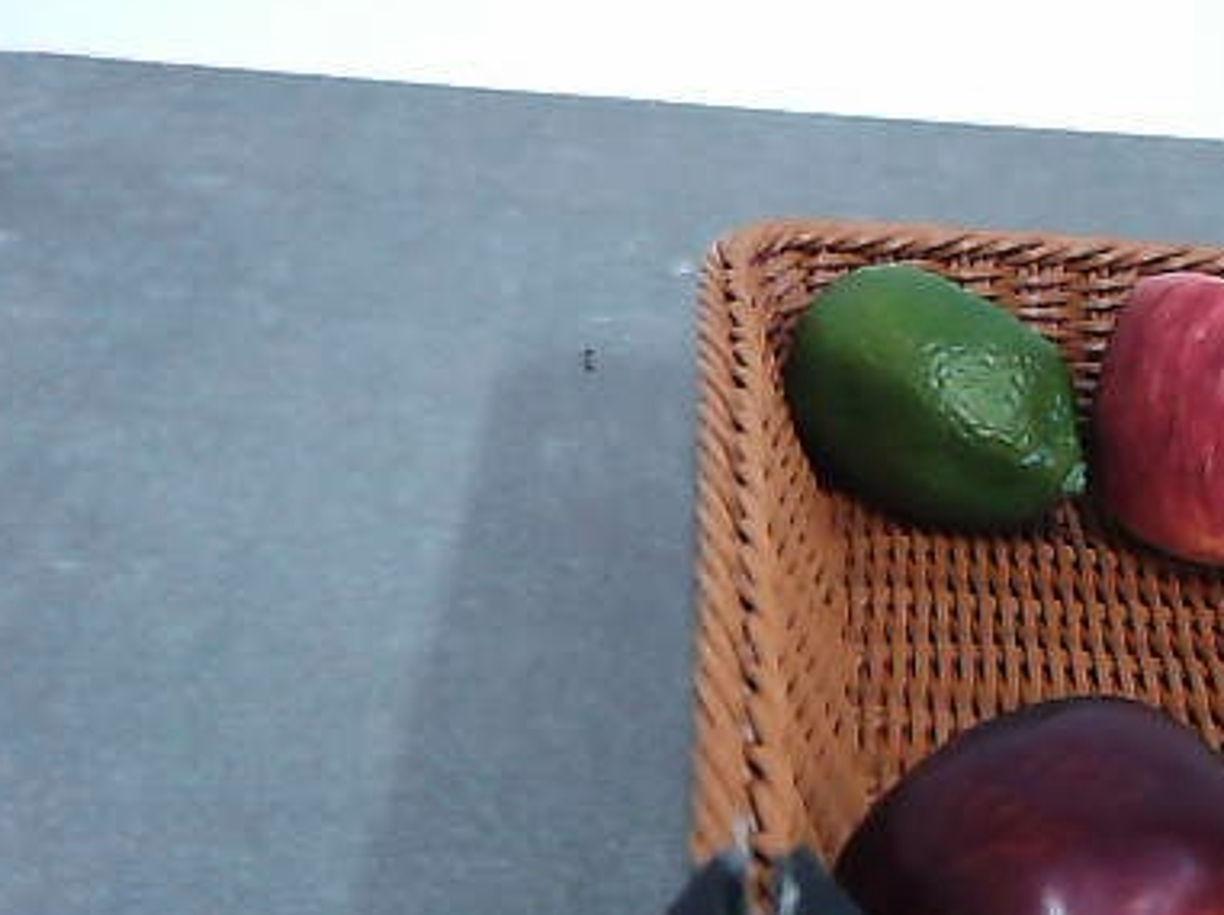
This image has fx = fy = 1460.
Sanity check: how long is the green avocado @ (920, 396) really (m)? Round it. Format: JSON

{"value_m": 0.08}

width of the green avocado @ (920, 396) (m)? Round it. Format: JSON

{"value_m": 0.06}

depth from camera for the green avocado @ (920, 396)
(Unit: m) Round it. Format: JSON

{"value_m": 0.35}

